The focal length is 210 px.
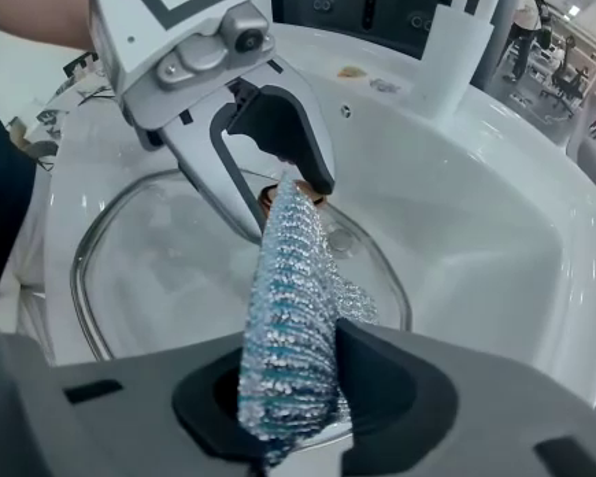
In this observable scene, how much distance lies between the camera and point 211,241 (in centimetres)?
29.6

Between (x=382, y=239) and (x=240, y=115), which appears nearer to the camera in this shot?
(x=240, y=115)

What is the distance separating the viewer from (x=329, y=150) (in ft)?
0.50

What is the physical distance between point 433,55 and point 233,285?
0.36 m

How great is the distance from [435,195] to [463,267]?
10.7 cm

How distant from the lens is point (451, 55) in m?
0.11

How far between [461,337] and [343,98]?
1.041 ft

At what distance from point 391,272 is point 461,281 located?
0.10 meters

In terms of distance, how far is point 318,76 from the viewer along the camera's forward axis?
24.1 cm

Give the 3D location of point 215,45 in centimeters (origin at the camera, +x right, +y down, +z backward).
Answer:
(-5.0, -10.7, -8.4)

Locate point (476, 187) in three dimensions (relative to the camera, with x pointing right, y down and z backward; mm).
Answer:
(188, -51, -166)

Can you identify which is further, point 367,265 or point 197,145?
point 367,265

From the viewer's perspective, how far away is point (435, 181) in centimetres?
20.4

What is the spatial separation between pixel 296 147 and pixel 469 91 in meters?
0.23

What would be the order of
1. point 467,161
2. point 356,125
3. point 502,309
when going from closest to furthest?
point 502,309, point 467,161, point 356,125

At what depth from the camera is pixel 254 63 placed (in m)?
0.11

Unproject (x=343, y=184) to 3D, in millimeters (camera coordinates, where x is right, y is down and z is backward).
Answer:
(73, -88, -317)

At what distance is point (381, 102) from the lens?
201mm

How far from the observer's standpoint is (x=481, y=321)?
0.15 metres

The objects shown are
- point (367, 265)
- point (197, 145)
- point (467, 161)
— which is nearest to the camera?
point (197, 145)

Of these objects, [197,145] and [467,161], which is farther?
[467,161]

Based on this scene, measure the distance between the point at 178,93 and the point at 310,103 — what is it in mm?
91

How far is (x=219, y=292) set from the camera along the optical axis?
0.905ft
